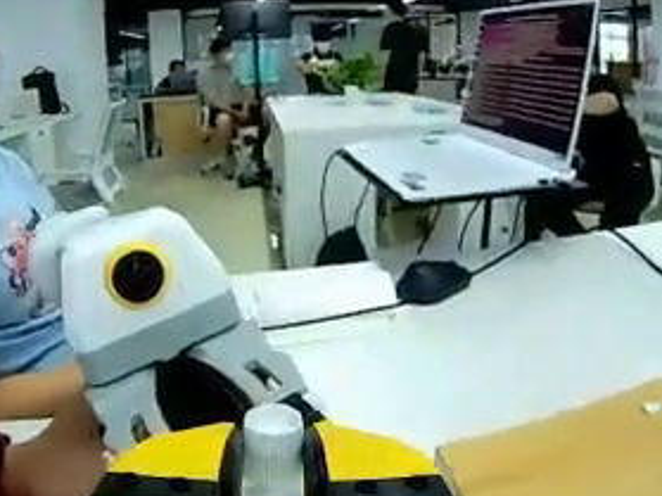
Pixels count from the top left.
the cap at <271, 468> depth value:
11.4cm
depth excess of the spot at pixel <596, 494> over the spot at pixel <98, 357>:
6.6cm
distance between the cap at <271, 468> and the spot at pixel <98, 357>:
10.4cm
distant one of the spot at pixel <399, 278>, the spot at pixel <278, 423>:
The spot at pixel <399, 278>
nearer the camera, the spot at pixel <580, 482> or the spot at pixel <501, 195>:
The spot at pixel <580, 482>
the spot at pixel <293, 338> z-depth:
49.4cm
